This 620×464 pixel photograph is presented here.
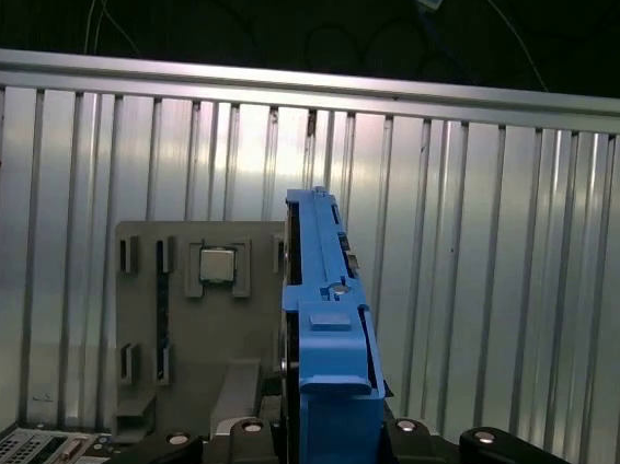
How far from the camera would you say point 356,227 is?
1.496ft

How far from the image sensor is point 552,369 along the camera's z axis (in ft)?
1.557

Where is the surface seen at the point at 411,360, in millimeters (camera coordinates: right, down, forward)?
(107, 136, 463)

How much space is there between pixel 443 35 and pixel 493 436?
54.83 inches

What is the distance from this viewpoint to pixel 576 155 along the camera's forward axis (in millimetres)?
473

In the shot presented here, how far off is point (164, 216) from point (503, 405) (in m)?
0.411

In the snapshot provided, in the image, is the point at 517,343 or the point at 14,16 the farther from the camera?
the point at 14,16

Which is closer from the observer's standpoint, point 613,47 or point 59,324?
point 59,324

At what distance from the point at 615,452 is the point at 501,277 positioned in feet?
0.758

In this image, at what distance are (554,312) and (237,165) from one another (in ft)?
1.221

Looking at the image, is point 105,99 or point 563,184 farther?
point 563,184

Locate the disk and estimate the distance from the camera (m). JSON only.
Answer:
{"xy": [323, 325], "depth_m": 0.114}

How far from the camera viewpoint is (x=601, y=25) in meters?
1.340

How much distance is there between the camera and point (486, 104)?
0.462 metres

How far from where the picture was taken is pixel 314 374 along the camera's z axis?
10.9cm

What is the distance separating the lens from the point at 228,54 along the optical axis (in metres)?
1.253

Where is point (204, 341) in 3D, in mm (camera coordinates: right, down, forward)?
(-108, 112, 440)

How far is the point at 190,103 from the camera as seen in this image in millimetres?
442
